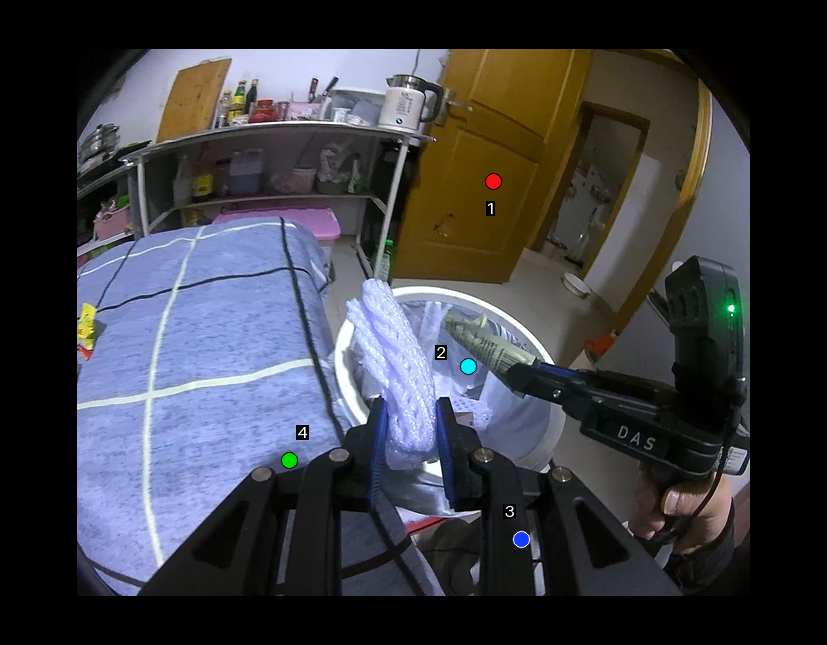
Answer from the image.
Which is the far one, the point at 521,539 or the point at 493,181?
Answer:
the point at 493,181
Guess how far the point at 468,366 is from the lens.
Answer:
15.2 inches
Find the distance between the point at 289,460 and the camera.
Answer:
5.6 inches
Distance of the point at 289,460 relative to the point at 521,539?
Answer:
5.8 inches
